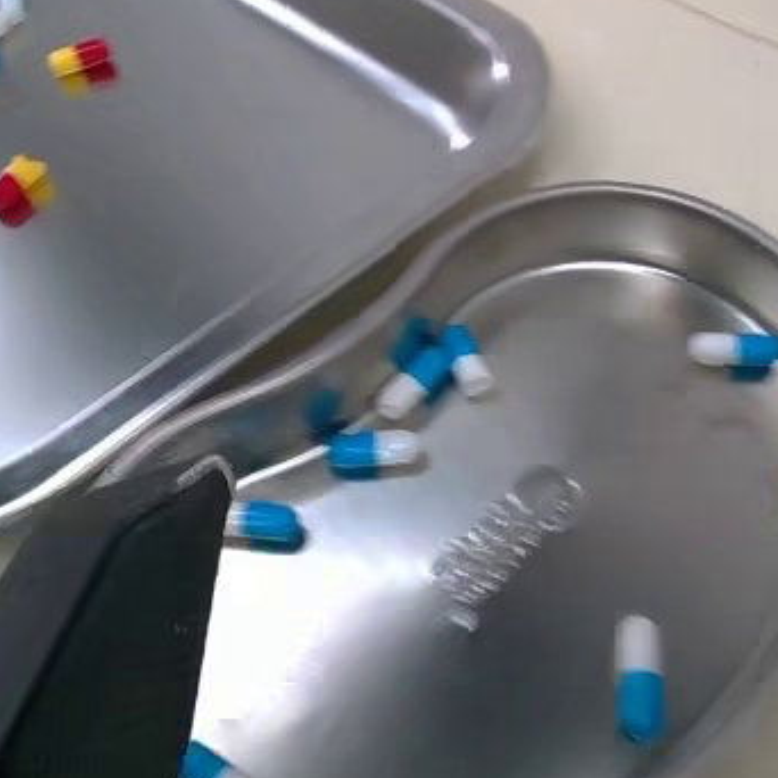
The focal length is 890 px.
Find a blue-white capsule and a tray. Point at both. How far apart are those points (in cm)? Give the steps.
Blue-white capsule: at (638, 638), depth ≈ 17.4 cm
Tray: at (447, 763), depth ≈ 16.5 cm
Gap across the image ≈ 4.3 cm
Depth gap = 17.4 - 16.5 = 0.9 cm
Distance = √(gap across the image² + depth gap²) = √(4.3² + 0.9²) = 4.4 cm
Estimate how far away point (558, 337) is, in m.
0.218
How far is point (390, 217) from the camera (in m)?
0.212
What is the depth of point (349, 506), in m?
0.197
